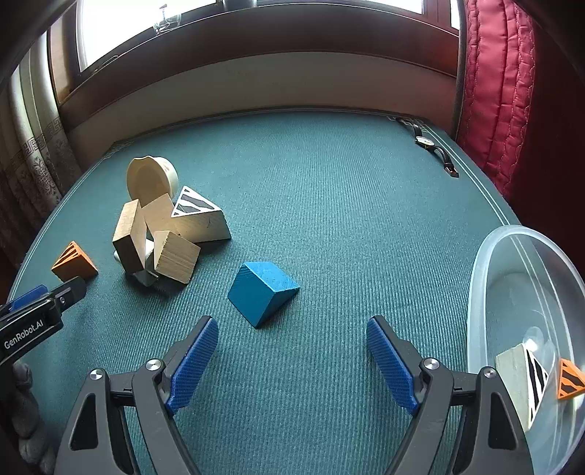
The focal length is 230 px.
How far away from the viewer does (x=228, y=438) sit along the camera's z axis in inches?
3.45

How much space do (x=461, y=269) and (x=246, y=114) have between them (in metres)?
0.42

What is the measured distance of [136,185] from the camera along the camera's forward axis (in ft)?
0.59

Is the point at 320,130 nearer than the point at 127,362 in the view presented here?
No

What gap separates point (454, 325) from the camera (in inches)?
4.61

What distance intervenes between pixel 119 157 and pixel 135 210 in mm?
373

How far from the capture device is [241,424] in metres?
0.09

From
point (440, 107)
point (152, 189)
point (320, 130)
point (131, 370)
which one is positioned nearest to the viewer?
point (131, 370)

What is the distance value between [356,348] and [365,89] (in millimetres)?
457

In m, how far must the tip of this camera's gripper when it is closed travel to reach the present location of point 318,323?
0.01

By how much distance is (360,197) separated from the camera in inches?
7.60

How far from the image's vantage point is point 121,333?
0.403 ft

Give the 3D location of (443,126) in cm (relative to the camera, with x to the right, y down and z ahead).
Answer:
(34.0, -29.7, 36.6)

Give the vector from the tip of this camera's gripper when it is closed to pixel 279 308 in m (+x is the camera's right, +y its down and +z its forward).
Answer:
(-0.010, -0.005, 0.005)

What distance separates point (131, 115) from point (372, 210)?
1.904 ft

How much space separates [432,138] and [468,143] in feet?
0.25

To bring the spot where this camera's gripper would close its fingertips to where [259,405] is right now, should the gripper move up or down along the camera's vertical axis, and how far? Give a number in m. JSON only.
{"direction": "down", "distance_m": 0.042}

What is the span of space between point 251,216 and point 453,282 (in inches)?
6.69

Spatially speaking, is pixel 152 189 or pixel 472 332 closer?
pixel 472 332

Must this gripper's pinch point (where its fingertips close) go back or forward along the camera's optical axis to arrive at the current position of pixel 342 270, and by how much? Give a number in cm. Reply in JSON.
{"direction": "forward", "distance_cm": 1.9}

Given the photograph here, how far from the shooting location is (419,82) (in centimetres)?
30.5

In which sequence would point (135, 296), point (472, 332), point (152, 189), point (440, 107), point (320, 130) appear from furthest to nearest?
point (440, 107)
point (320, 130)
point (152, 189)
point (135, 296)
point (472, 332)

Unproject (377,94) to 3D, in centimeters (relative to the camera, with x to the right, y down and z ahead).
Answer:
(17.0, -32.8, 34.5)

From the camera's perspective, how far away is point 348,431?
0.09 m

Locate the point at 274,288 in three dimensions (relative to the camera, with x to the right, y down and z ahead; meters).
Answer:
(-0.011, 0.017, 0.123)

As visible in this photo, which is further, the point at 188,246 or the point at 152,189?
the point at 152,189

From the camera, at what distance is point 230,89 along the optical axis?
0.35 meters
